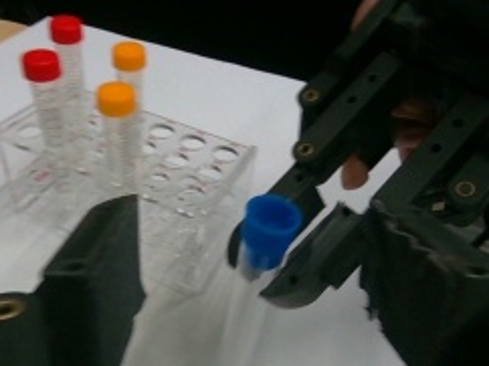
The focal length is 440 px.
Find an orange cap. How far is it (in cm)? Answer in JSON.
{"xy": [116, 94], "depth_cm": 23.2}
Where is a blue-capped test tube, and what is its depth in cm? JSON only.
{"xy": [273, 215], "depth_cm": 12.8}
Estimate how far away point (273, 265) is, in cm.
13.6
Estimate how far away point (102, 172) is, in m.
0.267
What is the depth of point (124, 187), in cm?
25.9
